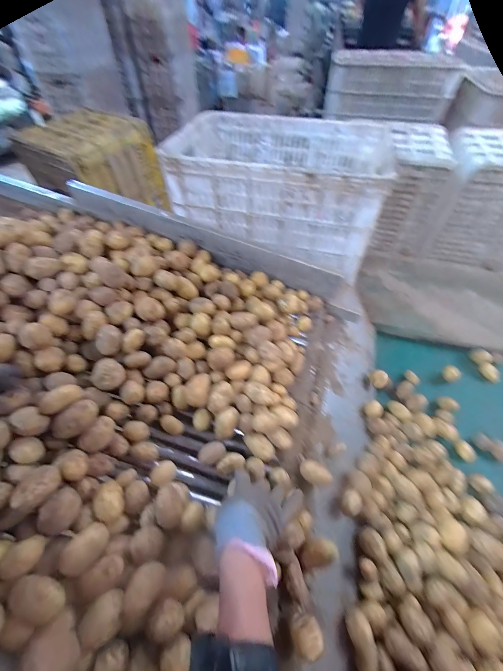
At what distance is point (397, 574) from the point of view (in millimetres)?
496

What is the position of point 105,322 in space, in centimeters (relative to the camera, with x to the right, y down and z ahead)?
(-27.4, -2.4, 51.5)

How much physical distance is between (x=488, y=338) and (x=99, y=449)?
108.9 centimetres

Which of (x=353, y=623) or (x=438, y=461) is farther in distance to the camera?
(x=438, y=461)

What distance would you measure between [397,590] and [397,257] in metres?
0.91

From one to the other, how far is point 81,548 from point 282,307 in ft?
1.88

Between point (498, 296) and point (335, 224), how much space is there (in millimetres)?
754

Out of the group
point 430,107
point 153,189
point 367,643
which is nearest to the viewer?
point 367,643

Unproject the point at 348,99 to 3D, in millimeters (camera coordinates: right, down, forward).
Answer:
(427, -1036, 1209)

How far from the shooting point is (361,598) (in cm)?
48.6

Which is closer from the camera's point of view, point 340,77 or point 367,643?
point 367,643

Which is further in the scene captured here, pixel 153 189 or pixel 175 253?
pixel 153 189

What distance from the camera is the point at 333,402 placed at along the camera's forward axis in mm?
642

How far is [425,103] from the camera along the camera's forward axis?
1.15m

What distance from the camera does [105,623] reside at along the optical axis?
31.8 cm

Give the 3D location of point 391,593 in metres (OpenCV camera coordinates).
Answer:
(0.250, 0.459, 0.490)

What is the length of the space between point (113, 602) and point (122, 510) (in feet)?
0.33

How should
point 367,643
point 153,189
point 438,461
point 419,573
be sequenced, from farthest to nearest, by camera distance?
point 153,189 > point 438,461 > point 419,573 > point 367,643

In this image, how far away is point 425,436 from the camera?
0.70 meters

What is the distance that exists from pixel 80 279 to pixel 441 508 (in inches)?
34.81

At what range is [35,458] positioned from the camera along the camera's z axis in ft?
1.35

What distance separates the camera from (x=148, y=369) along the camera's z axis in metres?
0.53

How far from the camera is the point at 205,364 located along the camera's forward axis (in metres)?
0.58
